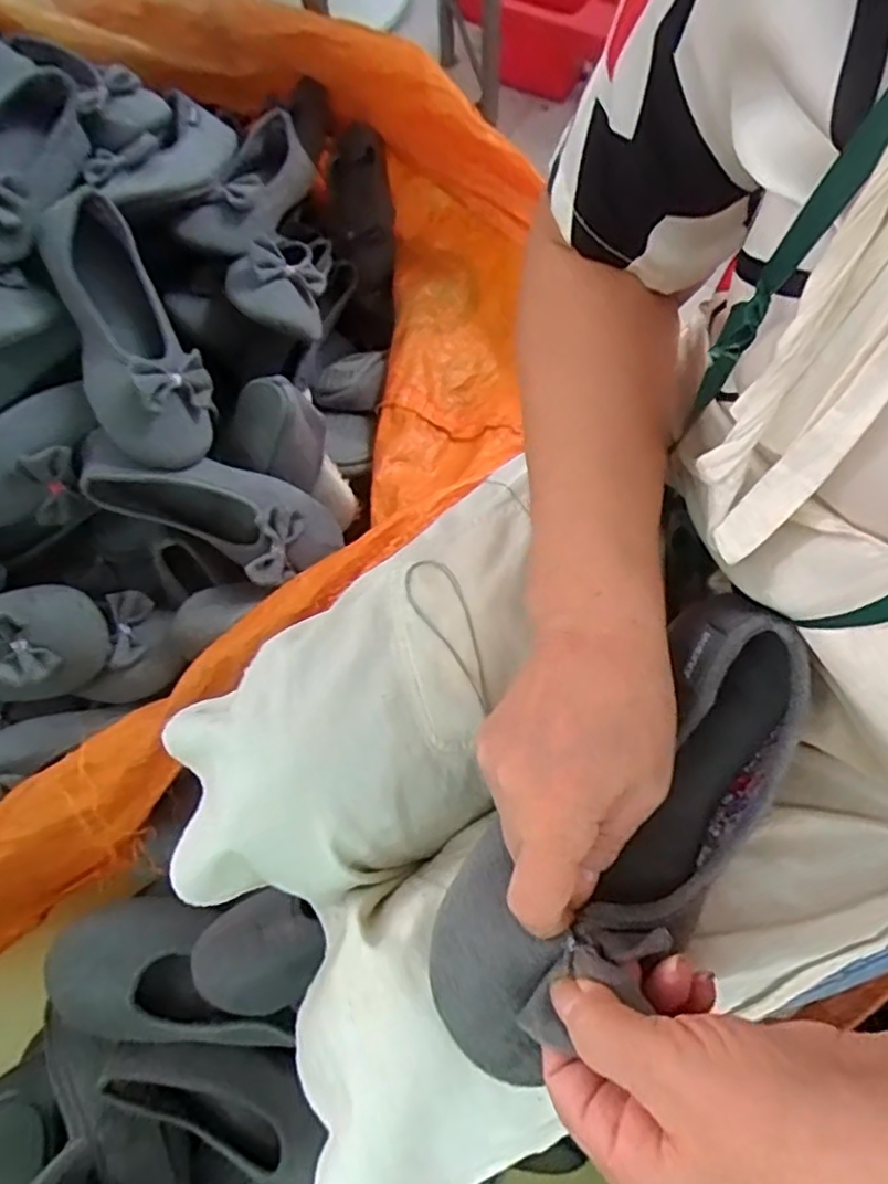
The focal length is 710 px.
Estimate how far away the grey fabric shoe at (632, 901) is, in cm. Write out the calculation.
Edge pixels: (754, 603), (477, 1066)
Real span across the view ≈ 23.0 cm
Apparent span = √((754 − 477)² + (1066 − 603)²) = 540 px
Depth = focal length × real span ÷ apparent span = 710 × 23.0 ÷ 540 = 30.2 cm
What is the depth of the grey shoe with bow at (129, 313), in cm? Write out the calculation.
Edge pixels: (57, 202), (190, 467)
Real span across the view ≈ 25.4 cm
Apparent span = √((190 − 57)² + (467 − 202)²) = 297 px
Depth = focal length × real span ÷ apparent span = 710 × 25.4 ÷ 297 = 60.7 cm
